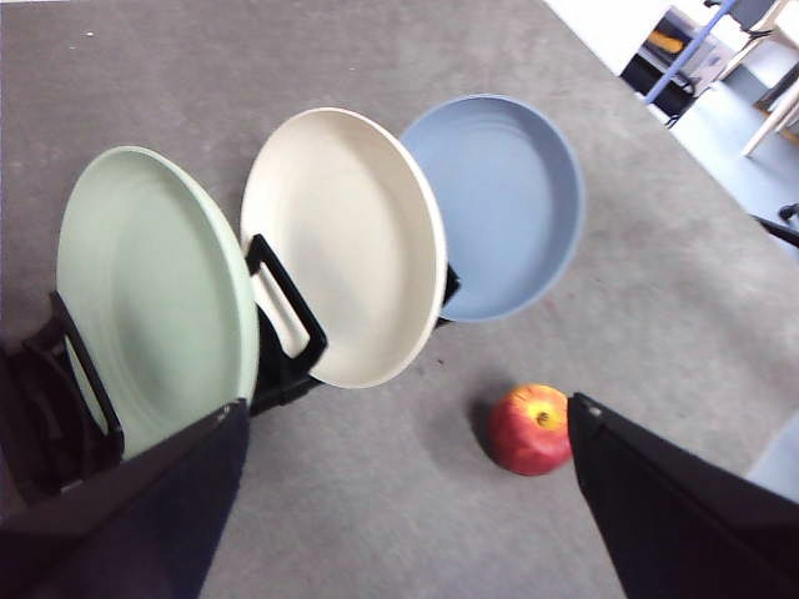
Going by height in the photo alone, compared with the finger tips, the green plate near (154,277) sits higher.
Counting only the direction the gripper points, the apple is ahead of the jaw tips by 0.265 meters.
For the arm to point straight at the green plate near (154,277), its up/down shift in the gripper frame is 0.044 meters down.
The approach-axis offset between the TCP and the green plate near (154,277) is 0.236 meters.
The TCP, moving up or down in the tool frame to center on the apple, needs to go 0.179 meters down.
